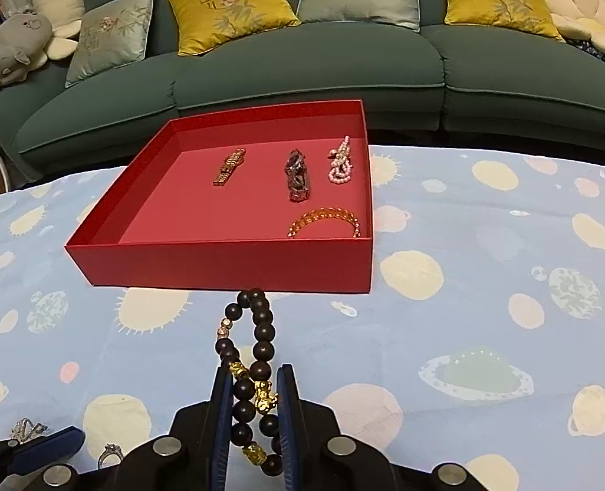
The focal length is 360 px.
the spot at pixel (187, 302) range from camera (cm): 25.7
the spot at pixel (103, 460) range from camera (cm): 16.7
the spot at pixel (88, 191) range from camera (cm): 42.2
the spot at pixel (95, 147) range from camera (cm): 98.0
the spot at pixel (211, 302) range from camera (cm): 25.6
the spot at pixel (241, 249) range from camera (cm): 22.7
